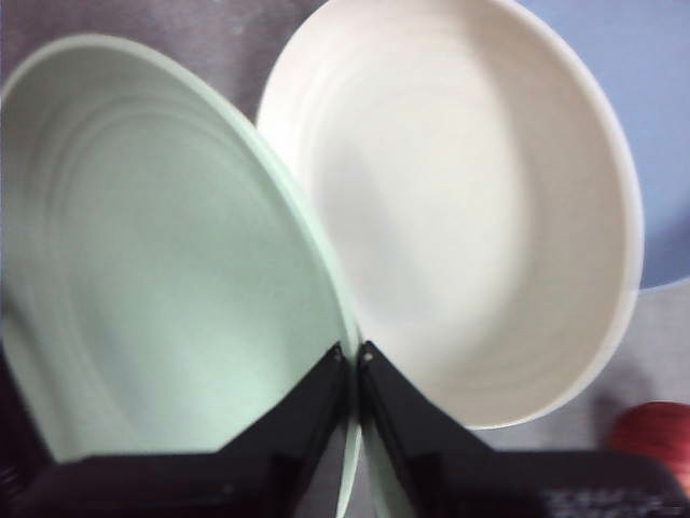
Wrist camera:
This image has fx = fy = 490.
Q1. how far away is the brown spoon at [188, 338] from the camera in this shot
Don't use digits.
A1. No brown spoon visible

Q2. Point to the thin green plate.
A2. [141, 271]

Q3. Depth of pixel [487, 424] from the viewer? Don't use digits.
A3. Nine inches

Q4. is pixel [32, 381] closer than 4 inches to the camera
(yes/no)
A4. No

